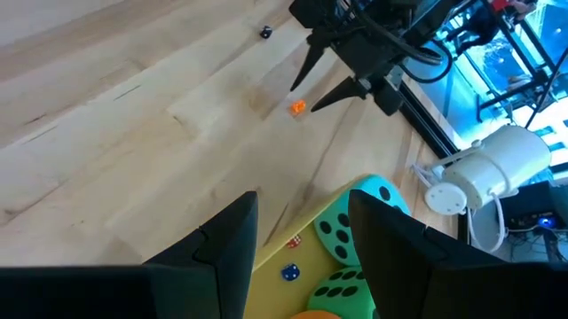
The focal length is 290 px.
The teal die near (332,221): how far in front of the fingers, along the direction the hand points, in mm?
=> 189 millimeters
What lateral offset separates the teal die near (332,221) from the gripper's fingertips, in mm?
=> right: 47 millimeters
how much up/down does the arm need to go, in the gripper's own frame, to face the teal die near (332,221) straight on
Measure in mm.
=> down: 126 millimeters
